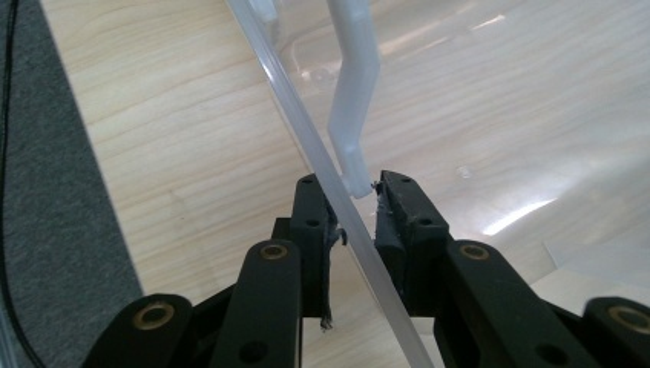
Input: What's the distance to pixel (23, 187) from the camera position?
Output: Roughly 77.9 cm.
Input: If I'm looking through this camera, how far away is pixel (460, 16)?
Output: Roughly 18.9 cm.
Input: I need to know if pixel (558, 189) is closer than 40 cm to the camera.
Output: Yes.
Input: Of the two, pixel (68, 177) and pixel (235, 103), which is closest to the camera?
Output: Pixel (235, 103).
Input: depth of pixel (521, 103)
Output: Roughly 18.4 cm.
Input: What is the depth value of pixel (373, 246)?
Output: Roughly 8.4 cm.
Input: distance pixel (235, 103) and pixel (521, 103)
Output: Roughly 15.8 cm.
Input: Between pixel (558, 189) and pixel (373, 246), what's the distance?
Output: Roughly 15.0 cm.
